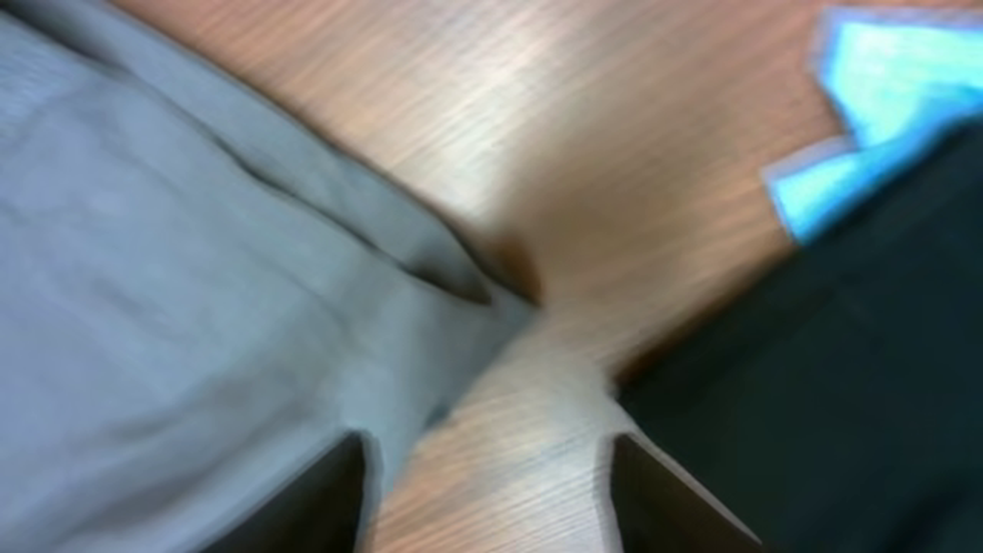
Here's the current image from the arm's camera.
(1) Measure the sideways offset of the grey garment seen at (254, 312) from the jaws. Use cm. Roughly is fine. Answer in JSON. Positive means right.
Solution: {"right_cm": -10}
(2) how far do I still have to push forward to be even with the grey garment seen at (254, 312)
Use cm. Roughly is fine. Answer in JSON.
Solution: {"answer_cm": 12}
